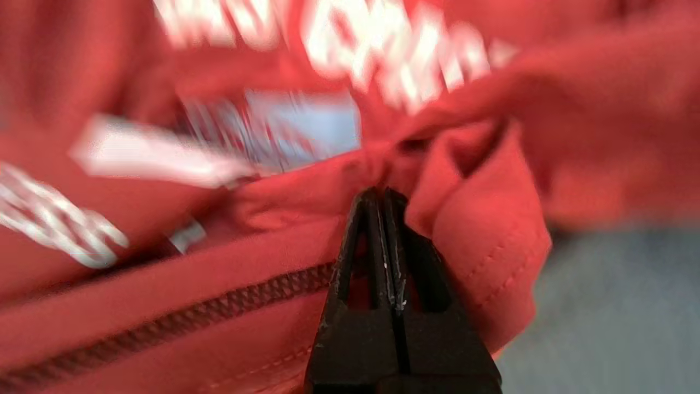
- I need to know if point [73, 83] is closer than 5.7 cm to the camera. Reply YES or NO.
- NO.
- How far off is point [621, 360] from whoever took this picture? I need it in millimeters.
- Depth: 131 mm.
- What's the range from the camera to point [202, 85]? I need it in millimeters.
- Point [202, 85] sits about 137 mm away.
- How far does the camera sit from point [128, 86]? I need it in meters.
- Point [128, 86] sits about 0.138 m away.
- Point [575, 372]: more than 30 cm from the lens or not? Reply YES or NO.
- NO.
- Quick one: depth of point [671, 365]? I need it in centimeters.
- Somewhere near 12.7 cm.
